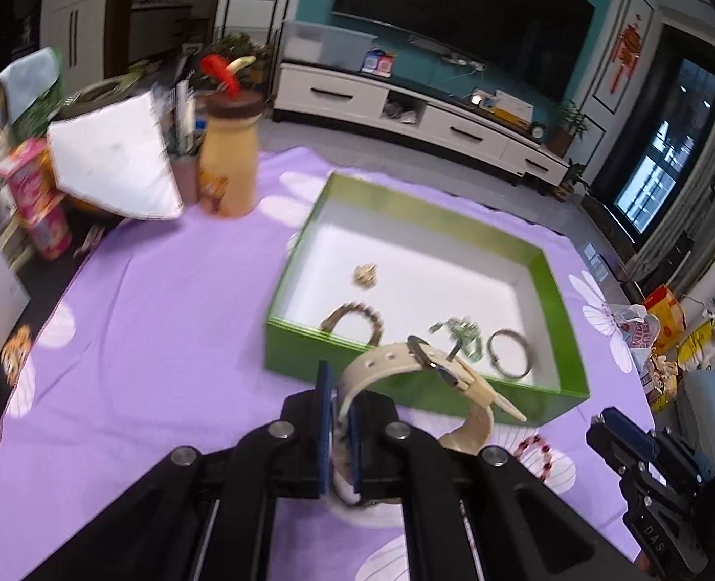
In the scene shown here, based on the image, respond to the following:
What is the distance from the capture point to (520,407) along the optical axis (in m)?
0.23

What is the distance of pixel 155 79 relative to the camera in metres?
1.93

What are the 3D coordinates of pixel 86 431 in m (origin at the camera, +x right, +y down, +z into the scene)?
(-0.199, 0.108, 0.150)

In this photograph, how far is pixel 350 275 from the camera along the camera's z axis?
0.33 metres

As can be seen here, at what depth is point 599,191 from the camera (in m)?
2.20

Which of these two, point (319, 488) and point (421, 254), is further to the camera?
point (421, 254)

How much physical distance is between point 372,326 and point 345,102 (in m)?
1.65

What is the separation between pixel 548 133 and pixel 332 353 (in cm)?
255.3

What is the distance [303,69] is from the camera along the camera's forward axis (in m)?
1.35

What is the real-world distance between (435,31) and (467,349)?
1981 mm

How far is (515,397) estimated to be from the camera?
21.1 centimetres

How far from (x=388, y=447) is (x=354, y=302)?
0.23 meters

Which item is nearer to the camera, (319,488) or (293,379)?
(319,488)

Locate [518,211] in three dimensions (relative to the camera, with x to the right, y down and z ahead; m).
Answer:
(0.999, -0.480, 1.712)

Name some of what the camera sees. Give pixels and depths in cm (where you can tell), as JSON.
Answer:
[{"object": "green box", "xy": [562, 322], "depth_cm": 27.7}, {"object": "beaded bracelet", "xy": [355, 317]}, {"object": "purple-clothed bench", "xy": [143, 353], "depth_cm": 20.9}, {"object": "cream-strapped watch", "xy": [444, 371]}]

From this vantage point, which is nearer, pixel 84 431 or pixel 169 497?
pixel 169 497

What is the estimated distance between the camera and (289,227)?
35.4 cm

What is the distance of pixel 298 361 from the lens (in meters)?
0.21
